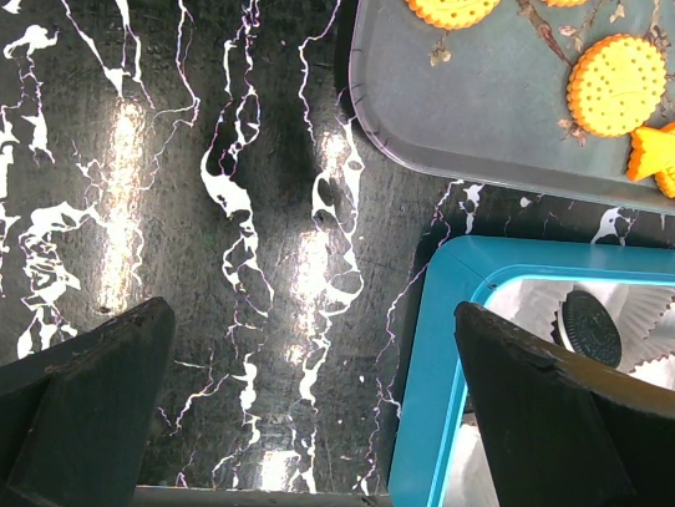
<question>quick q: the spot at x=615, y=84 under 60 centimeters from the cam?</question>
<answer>Yes</answer>
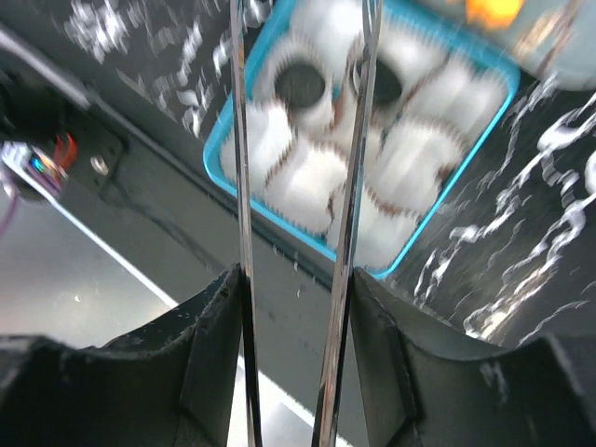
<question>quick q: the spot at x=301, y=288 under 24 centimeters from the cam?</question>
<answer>No</answer>
